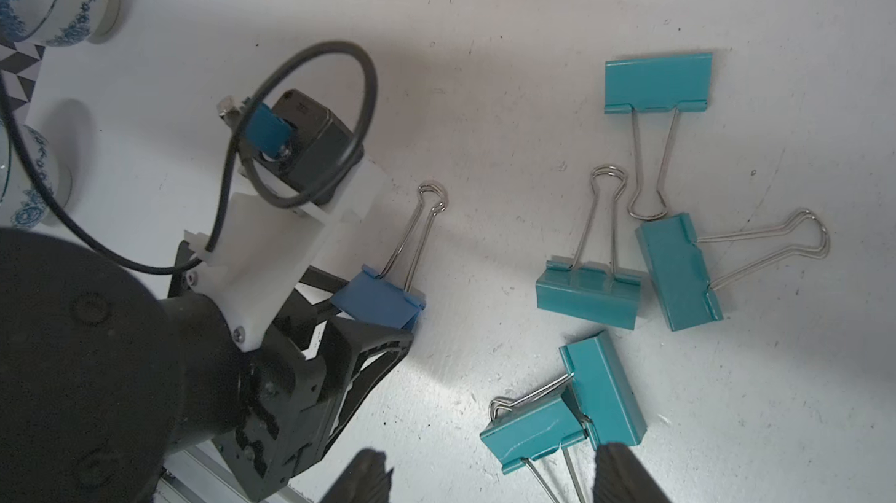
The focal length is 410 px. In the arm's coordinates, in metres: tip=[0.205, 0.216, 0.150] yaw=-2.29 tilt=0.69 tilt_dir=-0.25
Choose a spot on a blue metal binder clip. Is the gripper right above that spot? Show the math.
Blue metal binder clip: at (591, 292)
Going straight down, the gripper lands at: (547, 359)
Gap right in the image ≈ 0.024 m
Gap up in the image ≈ 0.034 m
Image right, in the arm's axes = (cos(yaw), sin(yaw)) = (cos(-2.29), sin(-2.29)) = (-0.659, -0.752)
Image up, in the arm's axes = (-sin(yaw), cos(yaw)) = (0.752, -0.659)
Move = gap right × image right + gap up × image up = 0.024 × (-0.659, -0.752) + 0.034 × (0.752, -0.659) = (0.010, -0.040) m
Goal = tip + move = (0.205, 0.216) + (0.010, -0.040) = (0.215, 0.176) m
Length of the move = √(0.010² + (-0.040)²) = 0.041 m
Lined up (within 0.02 m)? 0.041 ≥ 0.02, so no
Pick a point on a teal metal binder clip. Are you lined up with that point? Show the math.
Teal metal binder clip: at (583, 406)
Going straight down, the gripper lands at: (547, 359)
Gap right in the image ≈ 0.018 m
Gap up in the image ≈ -0.019 m
Image right, in the arm's axes = (cos(yaw), sin(yaw)) = (cos(-2.29), sin(-2.29)) = (-0.659, -0.752)
Image up, in the arm's axes = (-sin(yaw), cos(yaw)) = (0.752, -0.659)
Move = gap right × image right + gap up × image up = 0.018 × (-0.659, -0.752) + (-0.019) × (0.752, -0.659) = (-0.026, -0.001) m
Goal = tip + move = (0.205, 0.216) + (-0.026, -0.001) = (0.179, 0.215) m
Length of the move = √((-0.026)² + (-0.001)²) = 0.026 m
Lined up (within 0.02 m)? 0.026 ≥ 0.02, so no
